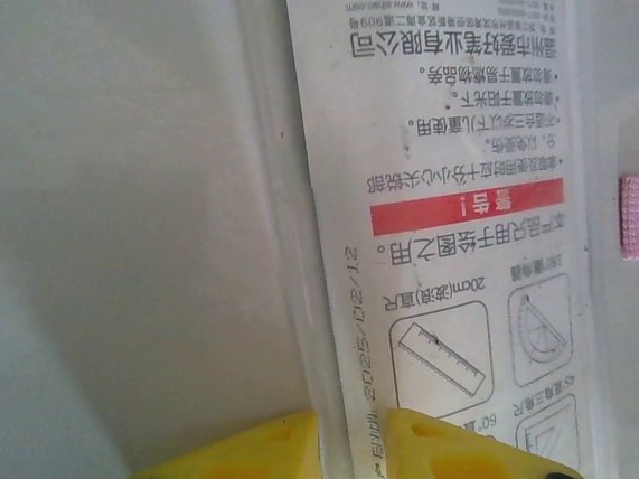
how much further does the gripper need to advance to be level with the packet at pixel 467,224
Close to 0.017 m.
left/right + up/down from the gripper axis to the packet at pixel 467,224
You'd go 0.023 m right and 0.040 m up.
